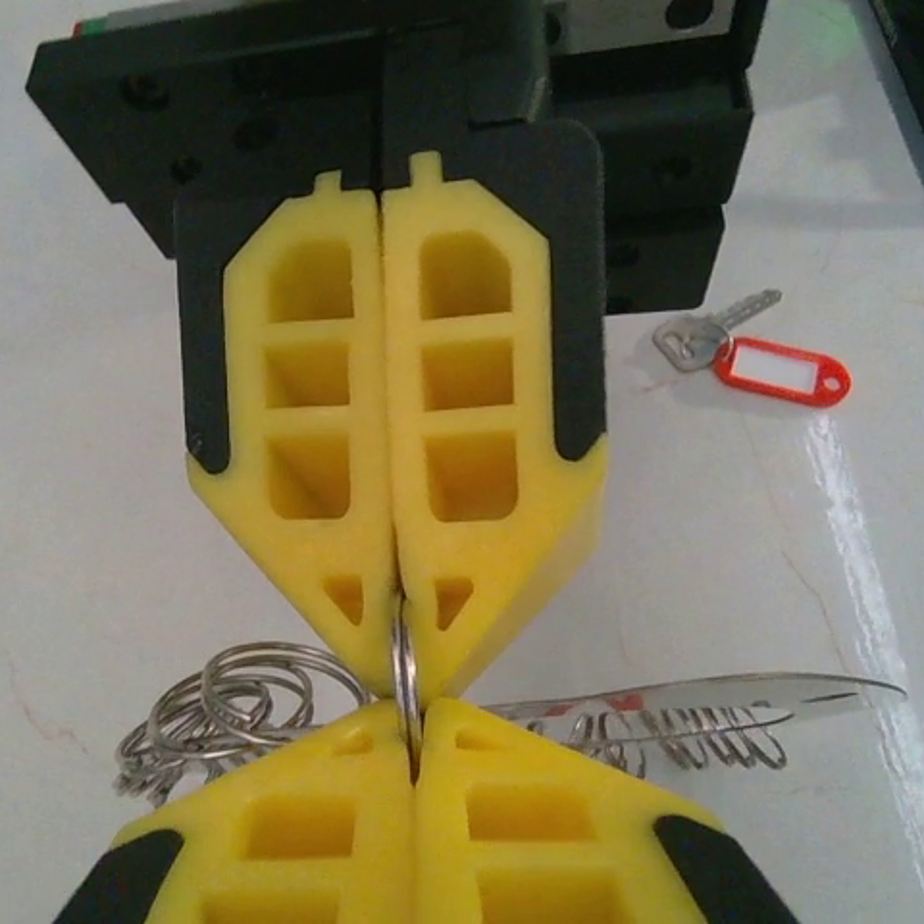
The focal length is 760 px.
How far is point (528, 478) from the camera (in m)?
0.087
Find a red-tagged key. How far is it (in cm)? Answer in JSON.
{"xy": [761, 366], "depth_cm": 28.7}
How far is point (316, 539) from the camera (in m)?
0.092
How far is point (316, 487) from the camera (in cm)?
10.1
